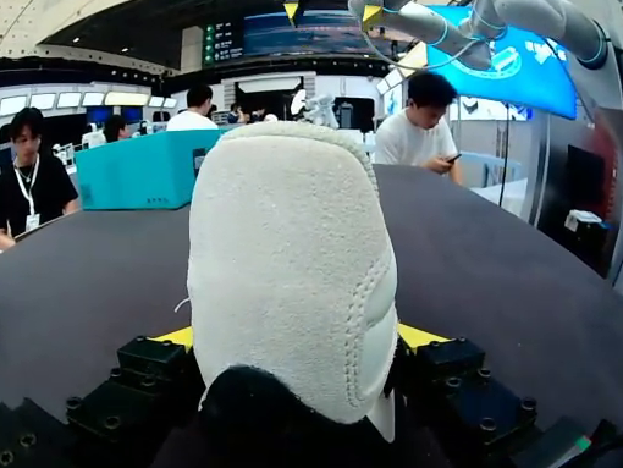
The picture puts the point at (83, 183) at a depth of 15.7 inches.
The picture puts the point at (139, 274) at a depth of 8.4 inches.
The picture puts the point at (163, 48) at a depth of 190.4 inches.
